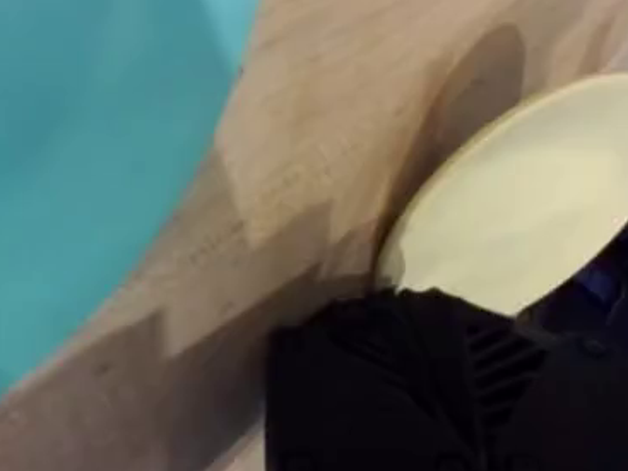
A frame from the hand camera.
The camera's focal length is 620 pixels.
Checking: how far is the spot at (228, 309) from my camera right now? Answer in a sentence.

The depth of the spot at (228, 309) is 13.4 centimeters.

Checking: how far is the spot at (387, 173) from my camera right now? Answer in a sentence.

The depth of the spot at (387, 173) is 17.7 centimeters.

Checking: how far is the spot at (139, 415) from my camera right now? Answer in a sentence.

The depth of the spot at (139, 415) is 12.1 centimeters.

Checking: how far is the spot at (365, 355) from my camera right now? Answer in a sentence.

The depth of the spot at (365, 355) is 16.2 centimeters.

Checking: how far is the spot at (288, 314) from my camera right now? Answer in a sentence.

The depth of the spot at (288, 314) is 16.0 centimeters.

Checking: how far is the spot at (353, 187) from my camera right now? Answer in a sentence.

The depth of the spot at (353, 187) is 16.2 centimeters.

